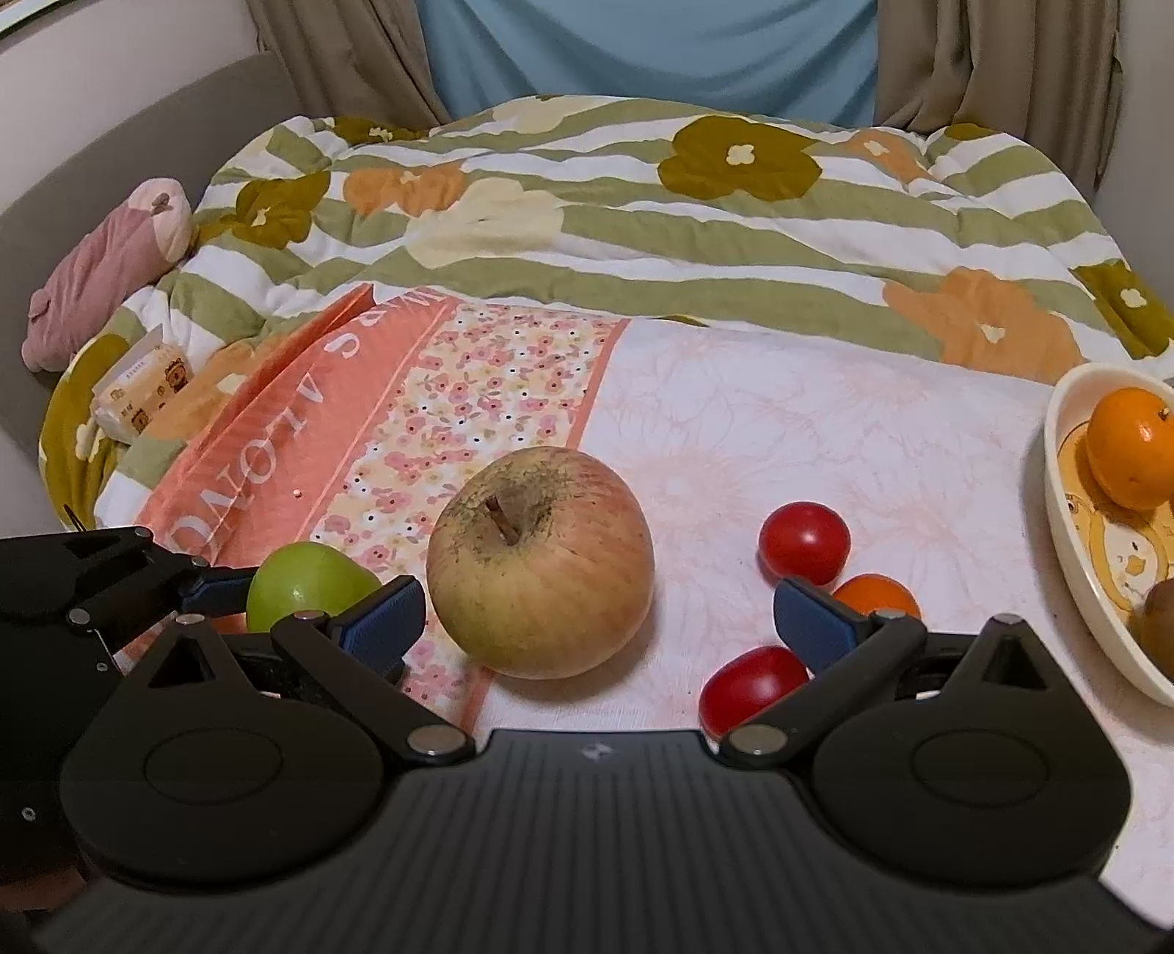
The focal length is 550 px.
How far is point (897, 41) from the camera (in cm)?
77.1
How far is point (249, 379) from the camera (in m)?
0.25
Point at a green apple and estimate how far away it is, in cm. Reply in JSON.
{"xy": [307, 574], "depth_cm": 16.0}
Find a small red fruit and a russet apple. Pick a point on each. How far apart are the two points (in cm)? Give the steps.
Small red fruit: pixel (805, 538), depth ≈ 17.7 cm
Russet apple: pixel (540, 555), depth ≈ 14.3 cm
Gap across the image ≈ 8.7 cm
Depth gap = 17.7 - 14.3 = 3.4 cm
Straight-line distance = sqrt(gap across the image^2 + depth gap^2) = sqrt(8.7^2 + 3.4^2) = 9.3 cm
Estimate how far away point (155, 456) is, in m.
0.51
